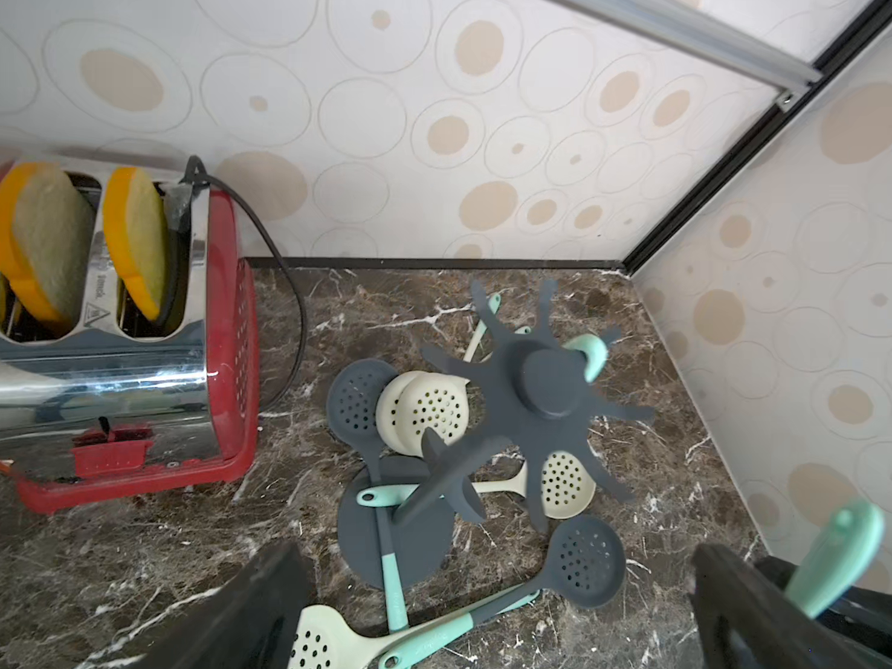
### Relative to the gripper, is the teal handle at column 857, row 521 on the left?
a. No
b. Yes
a. No

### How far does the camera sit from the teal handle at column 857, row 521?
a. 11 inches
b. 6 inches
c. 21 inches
b. 6 inches

